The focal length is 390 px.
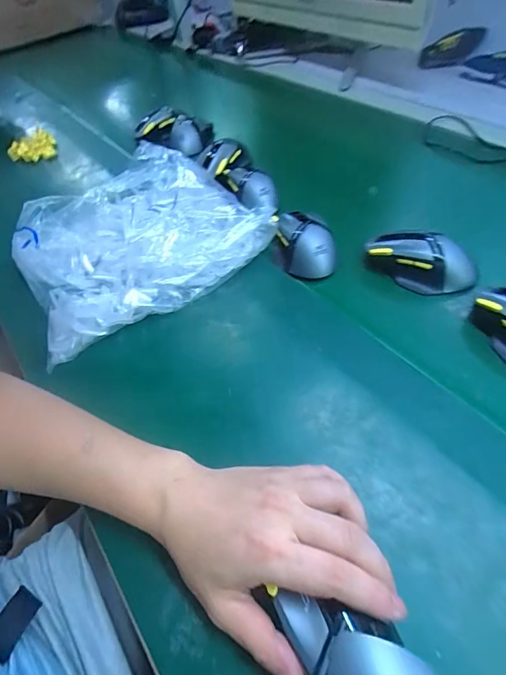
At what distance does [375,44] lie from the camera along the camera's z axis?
78.5cm

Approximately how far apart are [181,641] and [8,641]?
0.501 ft

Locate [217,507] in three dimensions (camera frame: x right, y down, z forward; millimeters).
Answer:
(-23, 113, 259)

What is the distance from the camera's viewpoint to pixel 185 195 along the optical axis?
52.3 cm

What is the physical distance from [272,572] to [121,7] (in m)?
1.911

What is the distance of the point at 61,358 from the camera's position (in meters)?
0.417

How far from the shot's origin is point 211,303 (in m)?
0.453

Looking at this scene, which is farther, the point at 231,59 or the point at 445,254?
the point at 231,59

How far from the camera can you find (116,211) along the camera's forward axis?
52.8 cm

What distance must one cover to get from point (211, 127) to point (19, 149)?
14.47 inches

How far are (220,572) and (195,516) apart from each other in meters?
0.036

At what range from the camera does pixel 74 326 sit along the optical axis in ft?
1.373

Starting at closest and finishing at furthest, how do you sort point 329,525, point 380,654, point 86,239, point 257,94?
point 380,654
point 329,525
point 86,239
point 257,94

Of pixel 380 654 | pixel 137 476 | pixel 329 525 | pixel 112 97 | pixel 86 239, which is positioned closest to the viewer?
pixel 380 654

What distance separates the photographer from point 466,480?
29.5cm

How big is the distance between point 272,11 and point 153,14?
1.848 feet

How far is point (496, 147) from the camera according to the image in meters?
0.565

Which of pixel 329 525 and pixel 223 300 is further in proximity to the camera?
pixel 223 300

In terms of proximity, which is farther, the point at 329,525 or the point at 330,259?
the point at 330,259

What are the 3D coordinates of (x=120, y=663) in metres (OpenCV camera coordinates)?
(-0.113, 0.278, 0.335)

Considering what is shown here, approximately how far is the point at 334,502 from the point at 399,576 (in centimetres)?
7.0

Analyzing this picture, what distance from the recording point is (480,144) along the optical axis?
22.52 inches

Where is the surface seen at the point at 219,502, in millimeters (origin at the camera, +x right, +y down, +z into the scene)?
(-22, 111, 262)
